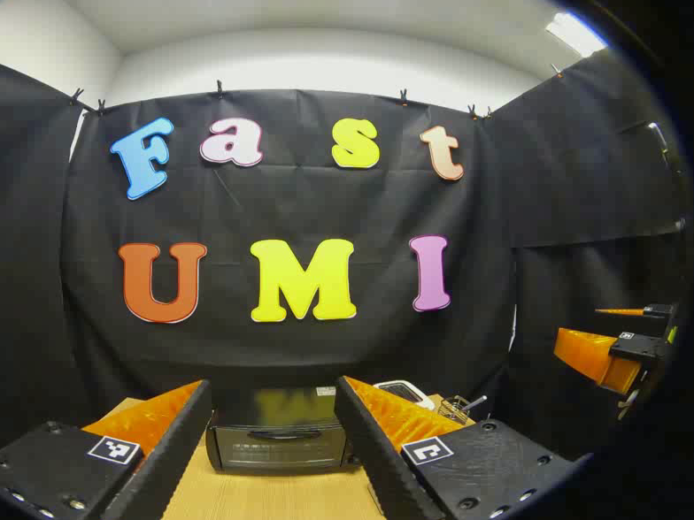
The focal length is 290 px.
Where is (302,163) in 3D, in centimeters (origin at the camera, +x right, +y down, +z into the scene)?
(-13.9, -37.5, 90.4)

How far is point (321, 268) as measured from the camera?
2.888 ft

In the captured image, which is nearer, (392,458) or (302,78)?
(392,458)

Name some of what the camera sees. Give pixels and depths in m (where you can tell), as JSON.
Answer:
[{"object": "wooden table", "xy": [265, 516]}, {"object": "electric oven", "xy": [279, 439], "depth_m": 0.401}, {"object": "small wire rack", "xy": [458, 407]}, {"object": "white toaster", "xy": [404, 392]}]

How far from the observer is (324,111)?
3.095ft

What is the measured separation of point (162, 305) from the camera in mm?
725

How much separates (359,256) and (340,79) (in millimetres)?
880

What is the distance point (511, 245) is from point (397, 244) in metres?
0.460

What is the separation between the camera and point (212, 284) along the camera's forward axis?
78.3 centimetres

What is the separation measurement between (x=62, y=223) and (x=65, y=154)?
295 mm

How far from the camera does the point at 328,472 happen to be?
1.385 ft

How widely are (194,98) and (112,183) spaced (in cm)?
49.6

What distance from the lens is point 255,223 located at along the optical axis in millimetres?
848

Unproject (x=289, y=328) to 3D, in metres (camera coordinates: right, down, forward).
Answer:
(-0.170, 0.237, 0.822)

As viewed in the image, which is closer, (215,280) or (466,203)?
(215,280)

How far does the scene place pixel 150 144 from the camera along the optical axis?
756 mm

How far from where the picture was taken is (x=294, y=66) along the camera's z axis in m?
0.961

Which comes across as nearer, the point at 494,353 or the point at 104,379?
the point at 104,379
